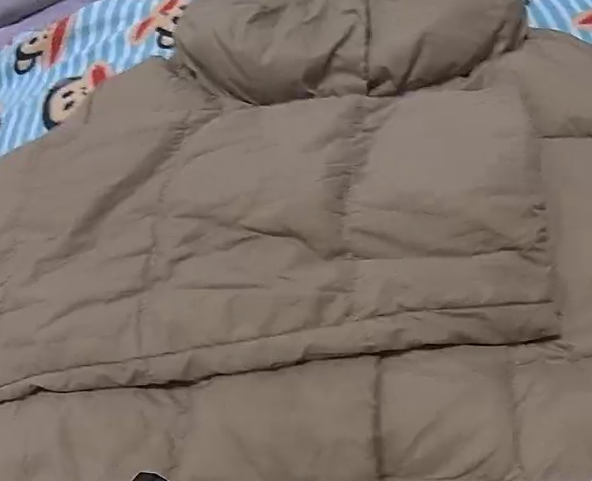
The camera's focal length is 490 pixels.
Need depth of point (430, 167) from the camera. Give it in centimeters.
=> 22.4
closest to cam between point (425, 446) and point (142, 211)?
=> point (425, 446)
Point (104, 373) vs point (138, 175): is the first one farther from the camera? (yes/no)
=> No.
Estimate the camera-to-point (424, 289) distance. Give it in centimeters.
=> 20.2
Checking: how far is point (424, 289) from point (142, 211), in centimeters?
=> 14.8
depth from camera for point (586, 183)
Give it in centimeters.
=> 22.2
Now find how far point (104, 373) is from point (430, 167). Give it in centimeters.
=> 18.3
